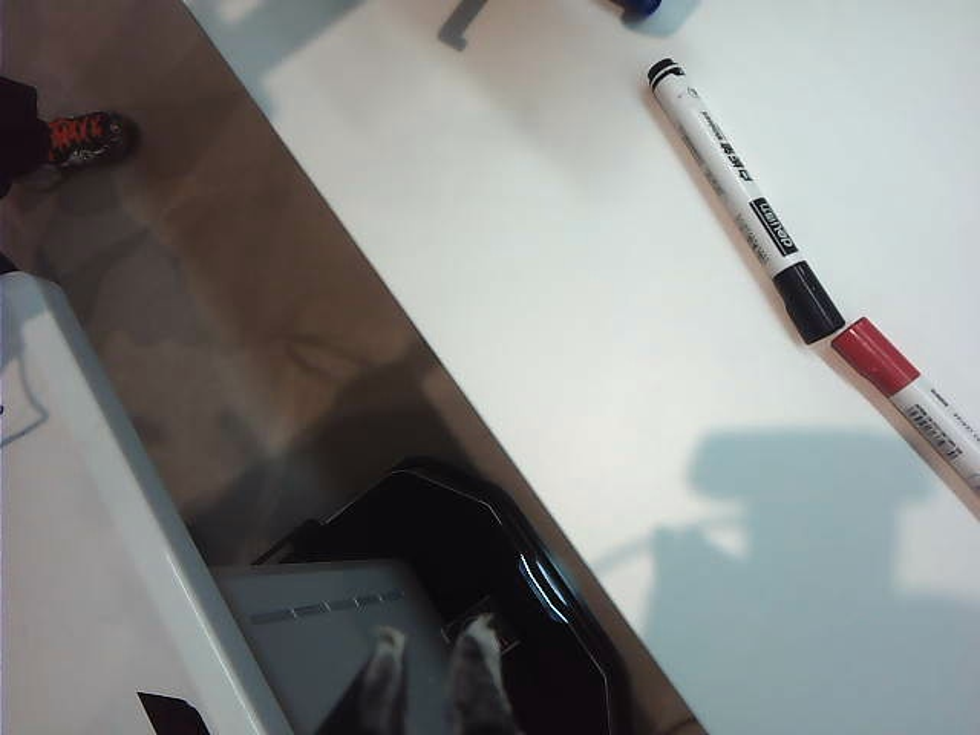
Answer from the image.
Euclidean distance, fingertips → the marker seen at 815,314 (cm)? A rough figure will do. About 24cm.
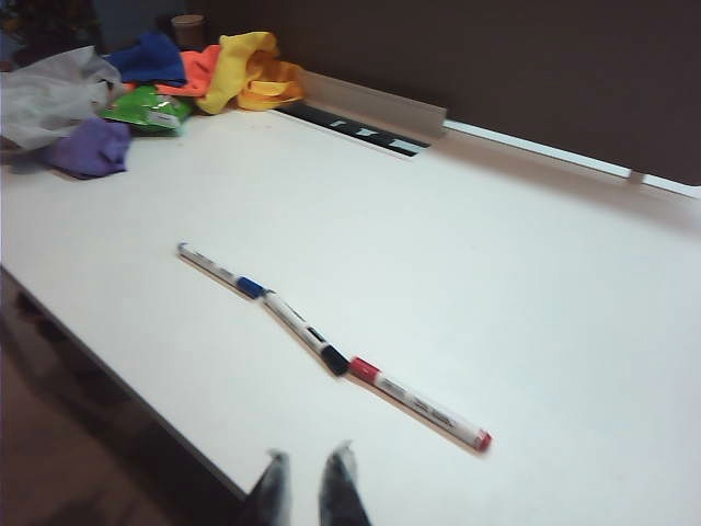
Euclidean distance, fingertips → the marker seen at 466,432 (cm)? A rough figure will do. About 35cm.
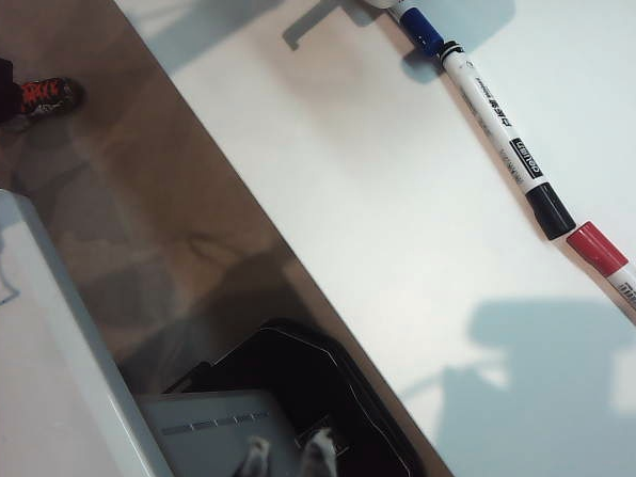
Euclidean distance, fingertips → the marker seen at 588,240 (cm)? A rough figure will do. About 24cm.
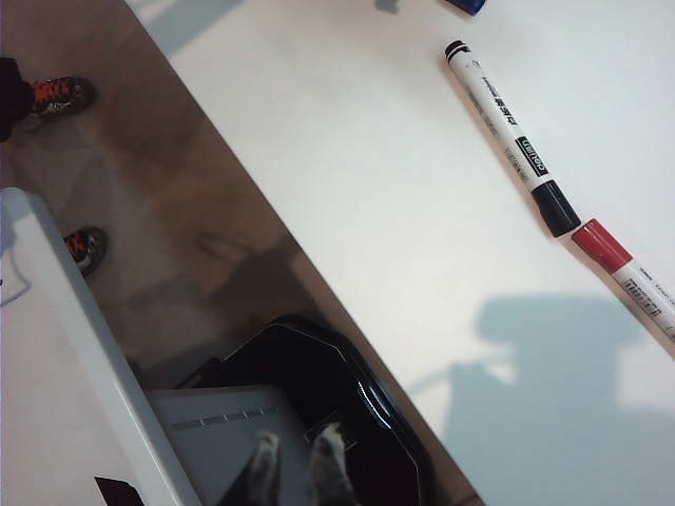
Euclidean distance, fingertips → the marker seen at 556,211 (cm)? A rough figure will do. About 24cm.
